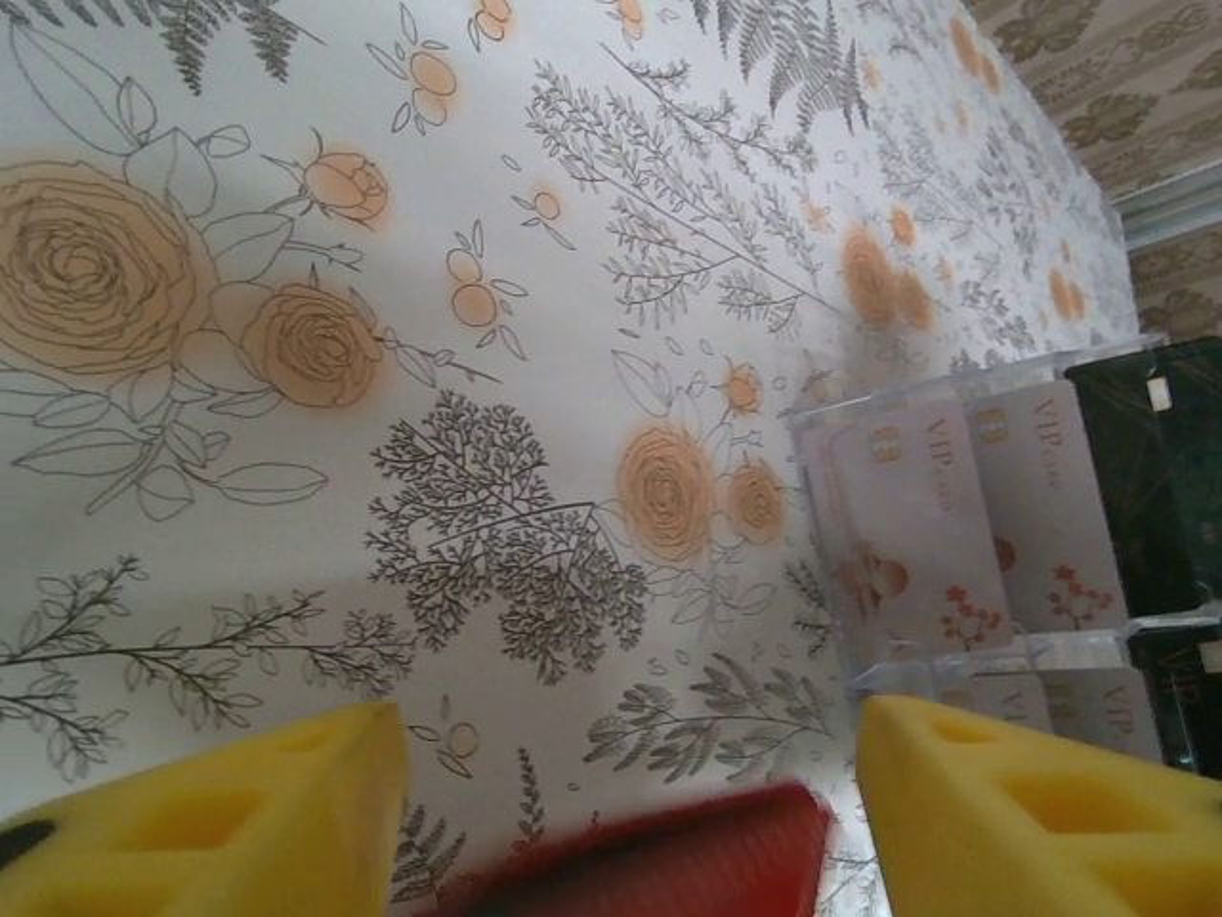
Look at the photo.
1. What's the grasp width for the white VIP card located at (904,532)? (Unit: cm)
5.4cm
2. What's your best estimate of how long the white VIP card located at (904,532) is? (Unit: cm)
8.5cm
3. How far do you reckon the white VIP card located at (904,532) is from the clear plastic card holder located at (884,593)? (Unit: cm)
2.2cm
